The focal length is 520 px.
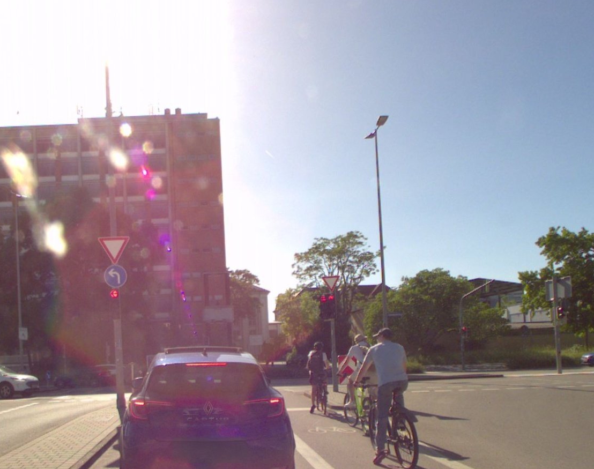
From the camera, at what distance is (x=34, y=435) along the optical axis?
8.74m

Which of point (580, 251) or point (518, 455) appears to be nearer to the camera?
point (518, 455)

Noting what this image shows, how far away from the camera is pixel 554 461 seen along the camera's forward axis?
23.6ft

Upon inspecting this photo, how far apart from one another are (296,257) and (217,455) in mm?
65604

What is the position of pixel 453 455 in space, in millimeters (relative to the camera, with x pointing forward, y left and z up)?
(7419, -2165, -3077)

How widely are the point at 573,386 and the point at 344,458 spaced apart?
12837 mm

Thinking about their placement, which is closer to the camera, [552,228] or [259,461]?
[259,461]

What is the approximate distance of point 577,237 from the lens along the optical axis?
51.5 meters

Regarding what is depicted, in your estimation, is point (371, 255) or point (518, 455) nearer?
point (518, 455)

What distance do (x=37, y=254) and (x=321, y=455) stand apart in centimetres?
4899

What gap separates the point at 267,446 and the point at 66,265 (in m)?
48.2

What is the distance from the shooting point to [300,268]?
71628 mm

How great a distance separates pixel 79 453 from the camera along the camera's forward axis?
21.4 ft

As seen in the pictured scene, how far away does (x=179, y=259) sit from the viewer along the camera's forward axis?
78.9 metres

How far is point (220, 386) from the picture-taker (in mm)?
4790

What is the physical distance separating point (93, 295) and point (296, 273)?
27.3 m

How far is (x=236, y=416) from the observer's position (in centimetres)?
470

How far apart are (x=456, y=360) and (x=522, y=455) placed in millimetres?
40812

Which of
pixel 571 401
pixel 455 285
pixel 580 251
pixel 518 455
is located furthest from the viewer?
pixel 580 251

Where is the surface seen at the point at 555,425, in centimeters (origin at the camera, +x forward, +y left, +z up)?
(1038, -476, -359)

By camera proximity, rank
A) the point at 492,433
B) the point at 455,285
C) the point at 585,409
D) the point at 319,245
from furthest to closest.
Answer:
the point at 319,245
the point at 455,285
the point at 585,409
the point at 492,433

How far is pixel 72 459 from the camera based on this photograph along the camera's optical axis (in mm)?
6092

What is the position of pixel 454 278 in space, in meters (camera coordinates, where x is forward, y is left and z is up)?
(46.84, -12.57, -3.91)
